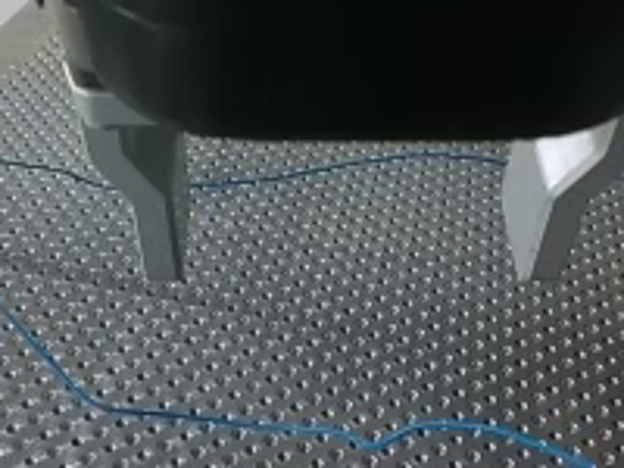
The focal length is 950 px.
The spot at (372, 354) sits 0.640m from the camera.
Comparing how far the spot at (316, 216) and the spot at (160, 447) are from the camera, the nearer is the spot at (160, 447).
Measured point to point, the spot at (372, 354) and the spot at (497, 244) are 0.172m apart.
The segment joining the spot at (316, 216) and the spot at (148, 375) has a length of 0.219m.
